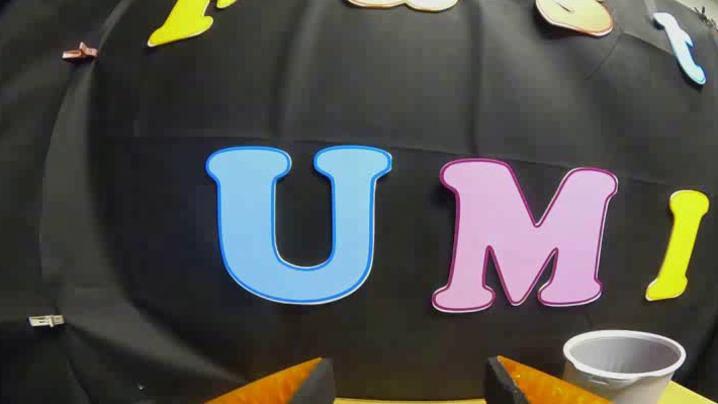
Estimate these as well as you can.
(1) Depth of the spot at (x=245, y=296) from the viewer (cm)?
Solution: About 53.6 cm.
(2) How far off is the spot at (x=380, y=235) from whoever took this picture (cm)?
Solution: About 52.2 cm.
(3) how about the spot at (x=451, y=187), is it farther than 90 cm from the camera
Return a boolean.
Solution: False
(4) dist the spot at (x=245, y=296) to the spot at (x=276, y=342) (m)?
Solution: About 0.122 m.
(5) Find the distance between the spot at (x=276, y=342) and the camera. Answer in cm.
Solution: About 55.3 cm.
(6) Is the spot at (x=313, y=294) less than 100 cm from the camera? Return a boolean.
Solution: True
